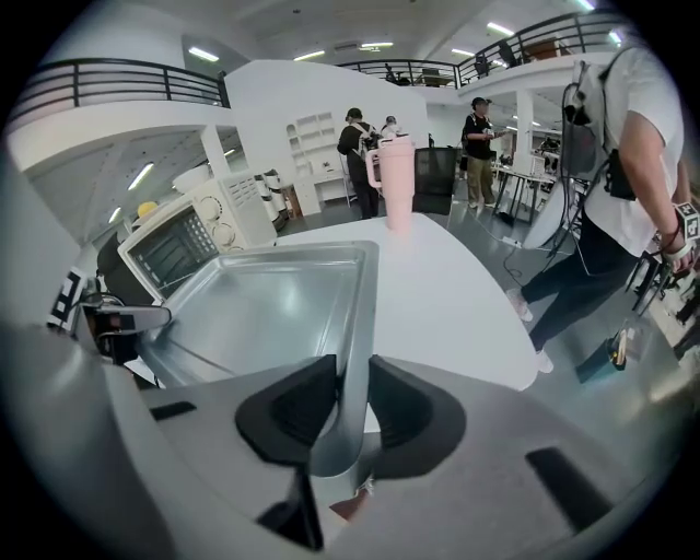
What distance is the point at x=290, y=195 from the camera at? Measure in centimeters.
Around 306cm.
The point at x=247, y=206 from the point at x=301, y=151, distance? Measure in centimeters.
Around 338cm.
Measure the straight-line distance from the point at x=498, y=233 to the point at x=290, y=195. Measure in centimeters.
Around 360cm.
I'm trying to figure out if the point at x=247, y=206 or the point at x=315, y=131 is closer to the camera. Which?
The point at x=247, y=206.
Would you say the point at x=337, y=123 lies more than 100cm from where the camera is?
Yes.
